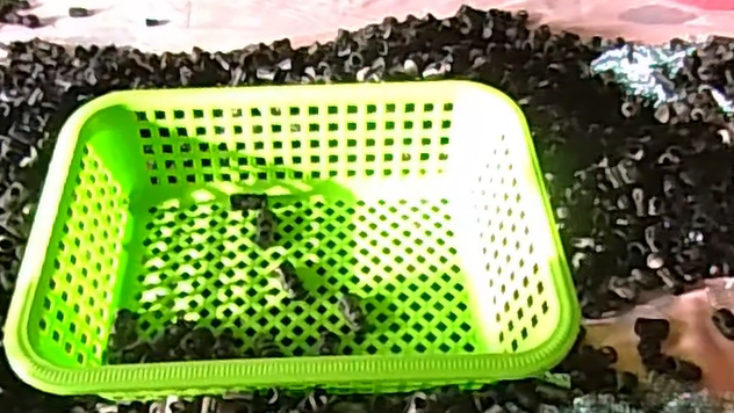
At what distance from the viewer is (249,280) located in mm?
491

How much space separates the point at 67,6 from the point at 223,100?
49.5 cm

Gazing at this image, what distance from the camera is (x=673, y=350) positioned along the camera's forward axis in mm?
481

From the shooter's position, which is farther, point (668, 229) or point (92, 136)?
point (668, 229)

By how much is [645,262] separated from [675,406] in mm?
119

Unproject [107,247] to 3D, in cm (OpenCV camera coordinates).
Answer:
(-17.3, 2.7, 48.3)

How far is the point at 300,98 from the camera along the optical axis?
1.658 ft

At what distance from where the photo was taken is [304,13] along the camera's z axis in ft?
2.84

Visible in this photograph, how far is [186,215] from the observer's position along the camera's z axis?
1.733 feet

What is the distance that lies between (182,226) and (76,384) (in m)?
0.17

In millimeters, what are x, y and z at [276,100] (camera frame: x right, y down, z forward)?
(-63, -73, 505)

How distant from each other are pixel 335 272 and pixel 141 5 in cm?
54.6

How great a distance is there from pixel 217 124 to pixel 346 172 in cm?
9.9

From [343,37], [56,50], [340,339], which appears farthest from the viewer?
[56,50]

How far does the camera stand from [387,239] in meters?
0.52

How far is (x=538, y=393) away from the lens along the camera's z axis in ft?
1.38

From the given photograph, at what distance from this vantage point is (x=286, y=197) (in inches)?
21.21

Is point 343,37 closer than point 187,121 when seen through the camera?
No

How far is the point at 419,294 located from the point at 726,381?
190 mm

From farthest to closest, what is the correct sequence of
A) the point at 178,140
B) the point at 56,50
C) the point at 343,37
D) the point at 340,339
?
the point at 56,50
the point at 343,37
the point at 178,140
the point at 340,339

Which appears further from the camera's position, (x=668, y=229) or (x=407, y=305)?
(x=668, y=229)

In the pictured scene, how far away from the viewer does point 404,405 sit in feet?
1.35

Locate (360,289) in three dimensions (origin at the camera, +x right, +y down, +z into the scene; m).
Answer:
(-0.005, 0.055, 0.489)
